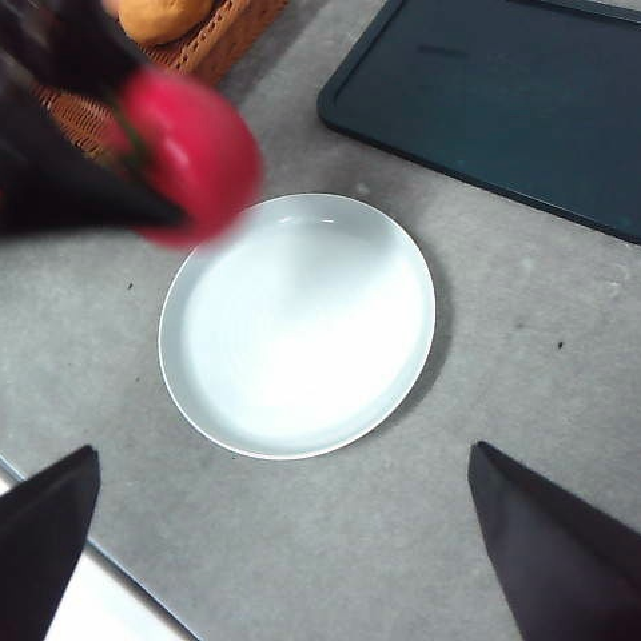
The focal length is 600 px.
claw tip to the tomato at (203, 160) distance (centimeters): 14.9
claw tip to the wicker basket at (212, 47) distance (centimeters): 42.7
